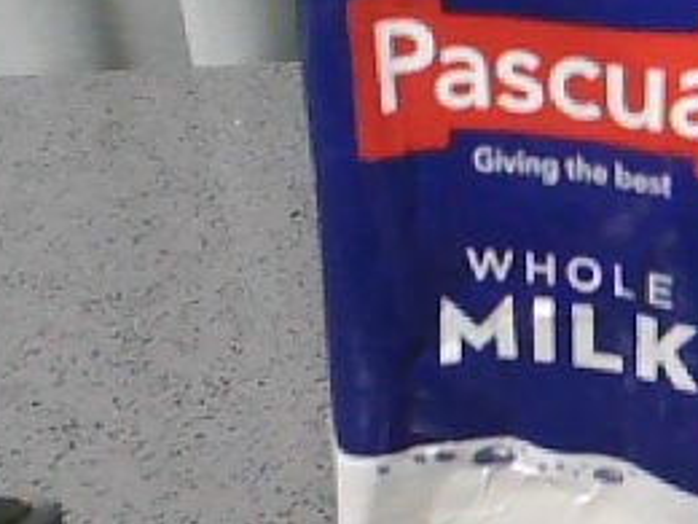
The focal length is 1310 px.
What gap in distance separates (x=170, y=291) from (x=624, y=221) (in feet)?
0.982

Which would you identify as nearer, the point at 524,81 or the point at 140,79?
the point at 524,81

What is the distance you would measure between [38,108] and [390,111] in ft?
1.443

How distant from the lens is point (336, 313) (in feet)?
0.573

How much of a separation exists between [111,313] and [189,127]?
0.132 metres

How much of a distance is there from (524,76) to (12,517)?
0.277ft

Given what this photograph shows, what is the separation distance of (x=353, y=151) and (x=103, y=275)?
30.7 cm

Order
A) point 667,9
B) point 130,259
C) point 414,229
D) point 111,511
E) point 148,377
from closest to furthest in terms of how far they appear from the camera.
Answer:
point 667,9
point 414,229
point 111,511
point 148,377
point 130,259

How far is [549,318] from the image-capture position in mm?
170

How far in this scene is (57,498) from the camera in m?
0.370

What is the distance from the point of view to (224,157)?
1.713 ft

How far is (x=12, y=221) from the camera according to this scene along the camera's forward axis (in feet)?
1.626

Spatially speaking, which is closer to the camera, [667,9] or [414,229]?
[667,9]

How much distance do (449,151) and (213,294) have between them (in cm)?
28.3

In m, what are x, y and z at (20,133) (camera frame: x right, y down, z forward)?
(-0.131, -0.052, 0.558)

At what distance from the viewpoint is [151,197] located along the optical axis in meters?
0.499

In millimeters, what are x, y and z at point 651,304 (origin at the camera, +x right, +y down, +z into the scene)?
(38, 5, 164)

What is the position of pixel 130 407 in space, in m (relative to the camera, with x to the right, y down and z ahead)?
(-0.062, 0.042, 0.393)

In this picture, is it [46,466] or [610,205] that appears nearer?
[610,205]

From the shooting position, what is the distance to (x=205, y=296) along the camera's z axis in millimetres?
438

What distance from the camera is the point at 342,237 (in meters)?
0.168

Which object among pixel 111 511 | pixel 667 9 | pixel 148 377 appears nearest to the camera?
pixel 667 9

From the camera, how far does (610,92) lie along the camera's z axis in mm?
152
